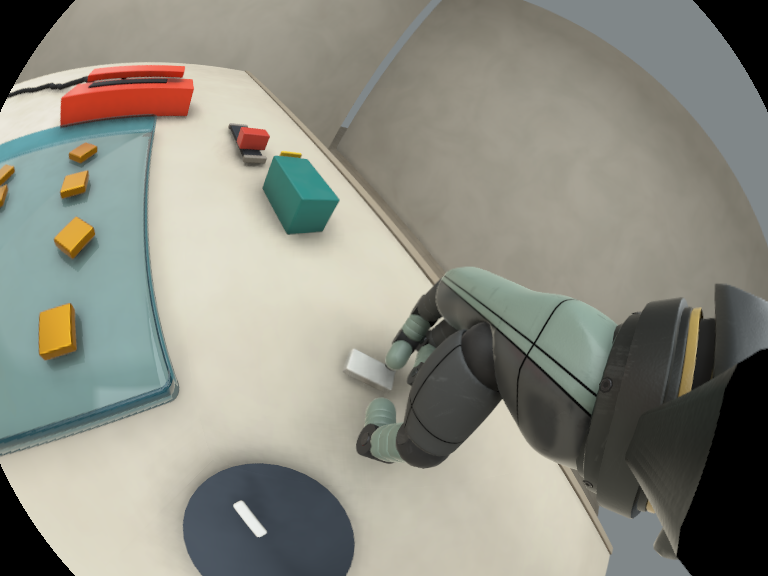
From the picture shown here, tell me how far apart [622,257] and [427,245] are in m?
1.565

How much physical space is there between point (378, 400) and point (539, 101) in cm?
210.2

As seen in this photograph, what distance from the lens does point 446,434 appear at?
8.8 cm

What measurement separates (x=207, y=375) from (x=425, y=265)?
0.311 m

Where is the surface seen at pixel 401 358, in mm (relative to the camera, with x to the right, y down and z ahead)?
(14, 55, 192)

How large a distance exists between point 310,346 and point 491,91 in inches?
85.96

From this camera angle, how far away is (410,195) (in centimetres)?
212.9

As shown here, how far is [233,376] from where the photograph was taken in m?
0.146

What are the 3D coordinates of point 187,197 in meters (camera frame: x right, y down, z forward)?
(-0.212, -0.097, 0.205)

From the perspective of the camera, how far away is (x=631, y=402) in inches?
1.23

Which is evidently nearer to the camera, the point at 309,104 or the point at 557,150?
the point at 557,150

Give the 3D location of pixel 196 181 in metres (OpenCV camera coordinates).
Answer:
(-0.220, -0.125, 0.224)

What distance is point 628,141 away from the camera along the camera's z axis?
2.997ft

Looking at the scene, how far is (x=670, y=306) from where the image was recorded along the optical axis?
34 millimetres

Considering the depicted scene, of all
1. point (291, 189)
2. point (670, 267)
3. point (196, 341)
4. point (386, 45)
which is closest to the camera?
point (196, 341)

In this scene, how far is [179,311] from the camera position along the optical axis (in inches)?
5.73

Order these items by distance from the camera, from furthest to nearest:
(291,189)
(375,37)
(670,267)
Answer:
(375,37), (670,267), (291,189)

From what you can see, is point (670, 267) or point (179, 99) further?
point (670, 267)

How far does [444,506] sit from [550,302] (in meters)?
0.202

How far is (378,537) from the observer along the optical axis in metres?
0.119

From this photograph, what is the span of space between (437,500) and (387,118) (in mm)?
2637

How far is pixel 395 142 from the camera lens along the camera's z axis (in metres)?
2.092

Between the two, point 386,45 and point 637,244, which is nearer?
point 637,244
